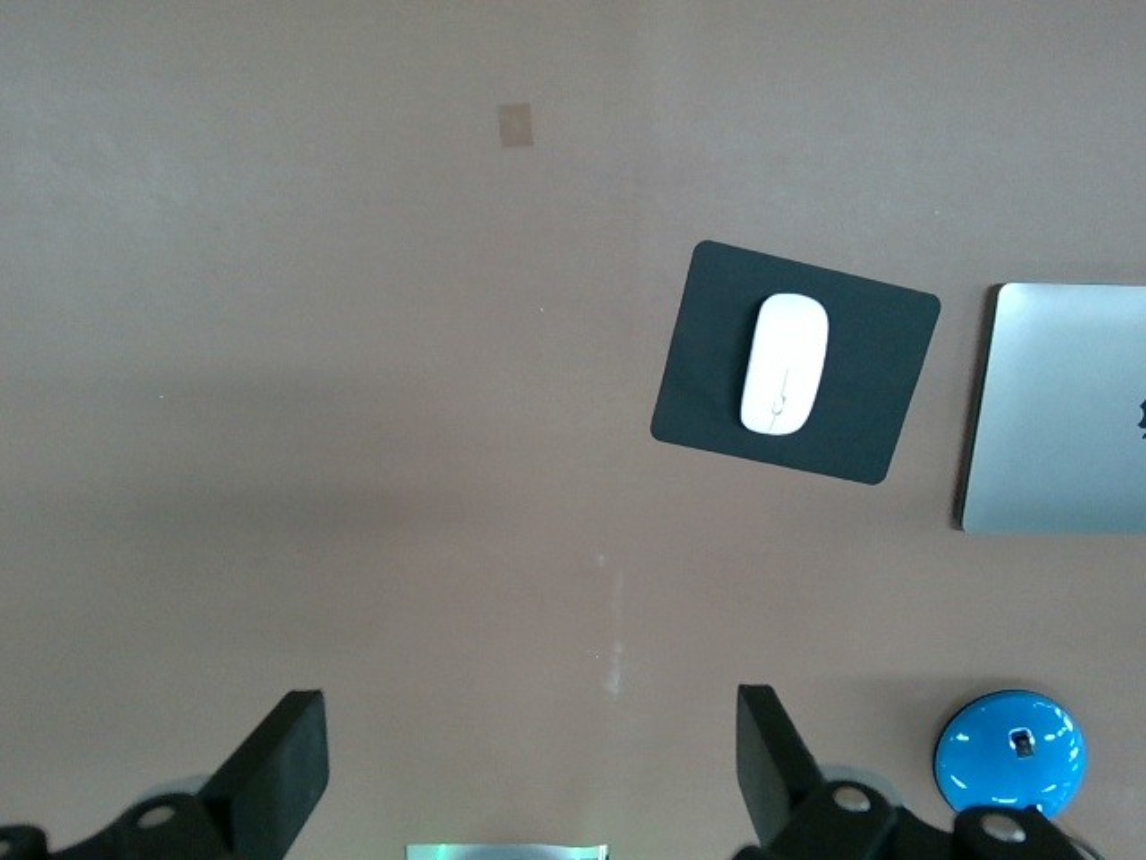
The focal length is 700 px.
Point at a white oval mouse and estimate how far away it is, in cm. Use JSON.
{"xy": [786, 364], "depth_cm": 54.4}
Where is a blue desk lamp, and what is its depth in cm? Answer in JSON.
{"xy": [1012, 755], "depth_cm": 63.4}
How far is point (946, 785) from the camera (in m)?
0.653
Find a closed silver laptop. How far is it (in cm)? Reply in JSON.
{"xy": [1057, 409], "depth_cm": 57.4}
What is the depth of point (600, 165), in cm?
51.9
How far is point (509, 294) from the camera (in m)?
0.538
